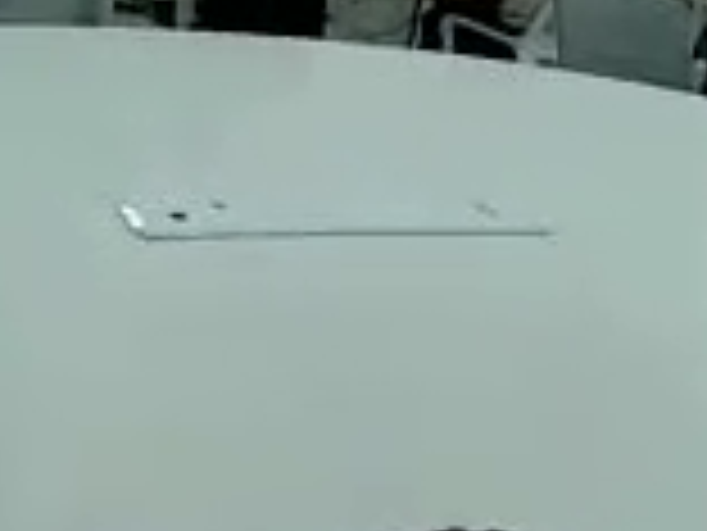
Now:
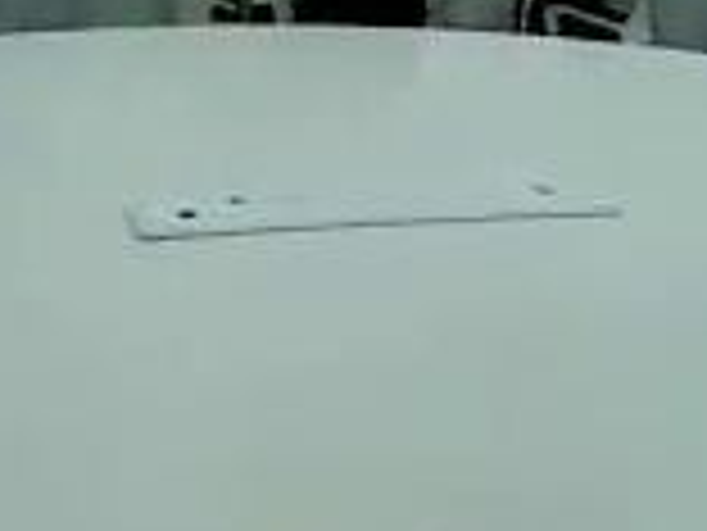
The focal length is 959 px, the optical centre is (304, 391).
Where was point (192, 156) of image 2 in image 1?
[166, 158]
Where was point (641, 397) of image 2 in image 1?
[589, 392]
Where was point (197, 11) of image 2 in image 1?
[108, 6]
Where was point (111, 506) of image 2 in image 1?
[174, 471]
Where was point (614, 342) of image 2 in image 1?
[560, 346]
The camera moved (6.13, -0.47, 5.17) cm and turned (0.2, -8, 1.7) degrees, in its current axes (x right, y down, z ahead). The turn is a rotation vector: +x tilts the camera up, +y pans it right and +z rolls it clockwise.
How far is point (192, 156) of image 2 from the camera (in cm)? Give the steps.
Match in image 1: (166, 158)
Lens distortion: too large to triangulate
Estimated depth ≈ 59.3 cm
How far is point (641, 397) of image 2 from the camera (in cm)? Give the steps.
Match in image 1: (589, 392)
Lens distortion: too large to triangulate
Estimated depth ≈ 36.9 cm
